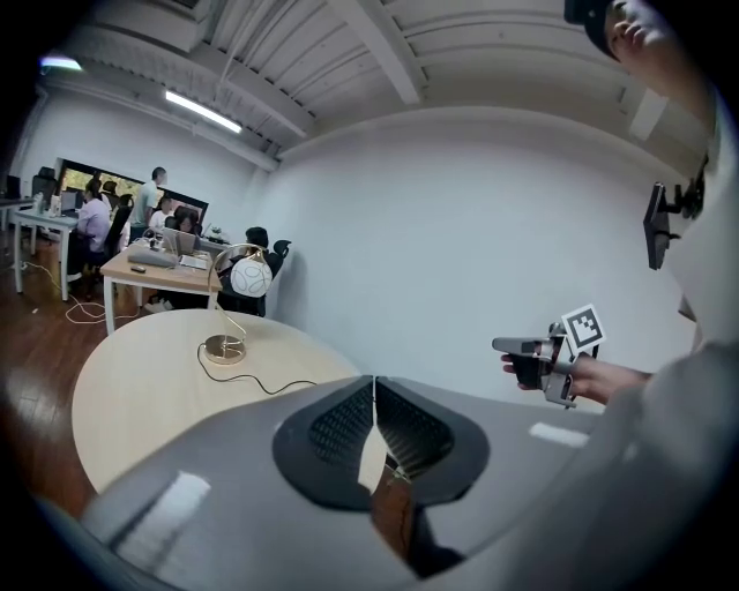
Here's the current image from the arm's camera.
Query: Which is the closer of the two, the shade or the surface at x=228, y=225? Reply in plain English.
Result: The shade, by the look of it.
